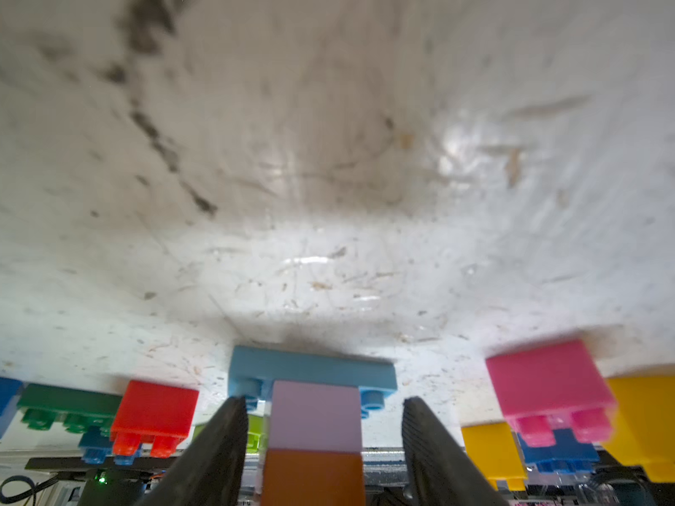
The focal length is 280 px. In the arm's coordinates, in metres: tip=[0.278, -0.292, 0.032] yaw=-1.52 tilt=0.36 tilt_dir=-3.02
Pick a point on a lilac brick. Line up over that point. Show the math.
Lilac brick: at (315, 413)
Where the gripper would land: (324, 412)
Offset right in the picture: about -0.003 m
Offset up in the picture: about 0.000 m
Picture right, in the arm's axes = (cos(yaw), sin(yaw)) = (cos(-1.52), sin(-1.52)) = (0.051, -0.999)
Picture up, in the arm's axes = (-sin(yaw), cos(yaw)) = (0.999, 0.051)
Move = offset right * picture right + offset up * picture up = -0.003 * (0.051, -0.999) + 0.000 * (0.999, 0.051) = (0.000, 0.003) m
New position = tip + move = (0.278, -0.292) + (0.000, 0.003) = (0.278, -0.289) m
Length of the move = sqrt(0.000^2 + 0.003^2) = 0.003 m
Lined up to begin with (within 0.02 m)? 0.003 < 0.02, so yes
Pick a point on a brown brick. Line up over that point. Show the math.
Brown brick: at (312, 477)
Where the gripper would land: (324, 412)
Offset right in the picture: about -0.004 m
Offset up in the picture: about -0.002 m
Picture right, in the arm's axes = (cos(yaw), sin(yaw)) = (cos(-1.52), sin(-1.52)) = (0.051, -0.999)
Picture up, in the arm's axes = (-sin(yaw), cos(yaw)) = (0.999, 0.051)
Move = offset right * picture right + offset up * picture up = -0.004 * (0.051, -0.999) + (-0.002) * (0.999, 0.051) = (-0.002, 0.004) m
New position = tip + move = (0.278, -0.292) + (-0.002, 0.004) = (0.276, -0.288) m
Length of the move = sqrt((-0.002)^2 + 0.004^2) = 0.004 m
Lined up to begin with (within 0.02 m)? 0.004 < 0.02, so yes
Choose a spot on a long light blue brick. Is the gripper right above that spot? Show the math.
Long light blue brick: at (311, 365)
Where the gripper would land: (324, 412)
Offset right in the picture: about -0.005 m
Offset up in the picture: about 0.003 m
Picture right, in the arm's axes = (cos(yaw), sin(yaw)) = (cos(-1.52), sin(-1.52)) = (0.051, -0.999)
Picture up, in the arm's axes = (-sin(yaw), cos(yaw)) = (0.999, 0.051)
Move = offset right * picture right + offset up * picture up = -0.005 * (0.051, -0.999) + 0.003 * (0.999, 0.051) = (0.003, 0.005) m
New position = tip + move = (0.278, -0.292) + (0.003, 0.005) = (0.281, -0.287) m
Length of the move = sqrt(0.003^2 + 0.005^2) = 0.006 m
Lined up (within 0.02 m)? 0.006 < 0.02, so yes
